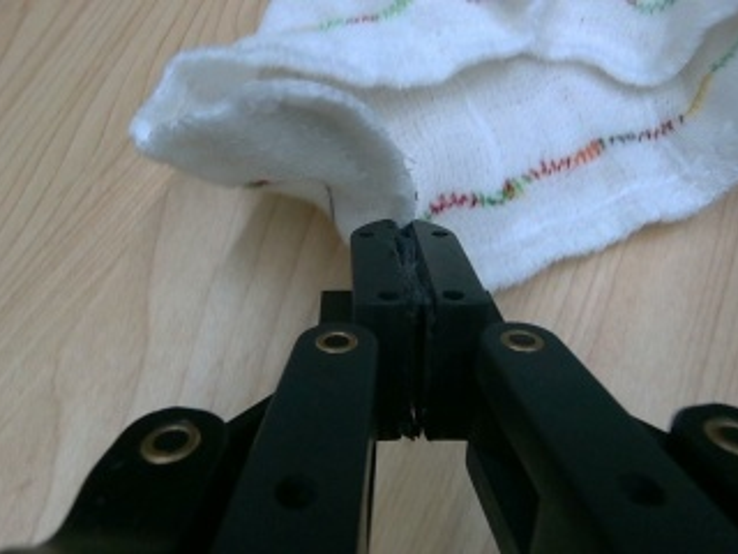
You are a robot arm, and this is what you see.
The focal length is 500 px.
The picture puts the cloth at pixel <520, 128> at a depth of 5.7 inches.
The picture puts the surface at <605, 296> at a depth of 5.0 inches.
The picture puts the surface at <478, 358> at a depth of 3.0 inches.
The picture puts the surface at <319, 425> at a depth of 2.3 inches.
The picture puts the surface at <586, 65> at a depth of 5.9 inches.
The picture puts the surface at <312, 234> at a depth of 5.5 inches.
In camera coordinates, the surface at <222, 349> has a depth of 5.1 inches.
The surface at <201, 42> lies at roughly 6.6 inches from the camera.
